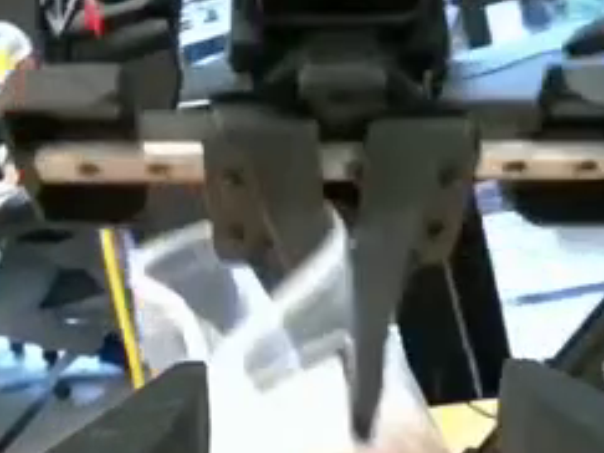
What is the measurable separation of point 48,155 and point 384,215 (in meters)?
0.094

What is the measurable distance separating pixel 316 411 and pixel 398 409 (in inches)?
0.83

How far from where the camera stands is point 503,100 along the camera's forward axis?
22.0cm

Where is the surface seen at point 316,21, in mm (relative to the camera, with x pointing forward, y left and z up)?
(212, -4, 53)

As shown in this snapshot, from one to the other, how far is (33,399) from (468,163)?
283.4cm

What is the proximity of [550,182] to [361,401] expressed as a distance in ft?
0.323

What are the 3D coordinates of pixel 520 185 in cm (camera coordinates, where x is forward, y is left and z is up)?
(24.3, -6.5, 1.2)

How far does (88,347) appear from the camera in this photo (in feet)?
8.815

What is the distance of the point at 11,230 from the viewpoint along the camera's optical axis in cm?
194.9

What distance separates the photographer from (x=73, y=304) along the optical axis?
259.7 centimetres

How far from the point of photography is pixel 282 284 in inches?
7.83

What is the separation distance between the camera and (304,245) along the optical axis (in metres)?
0.201

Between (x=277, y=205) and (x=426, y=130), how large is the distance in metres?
0.041

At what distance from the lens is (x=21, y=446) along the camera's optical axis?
2.447 meters

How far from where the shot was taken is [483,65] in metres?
1.183

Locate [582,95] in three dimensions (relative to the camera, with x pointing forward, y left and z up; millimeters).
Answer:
(210, -71, 33)

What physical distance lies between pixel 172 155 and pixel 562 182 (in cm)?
11.4

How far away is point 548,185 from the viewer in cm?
24.2
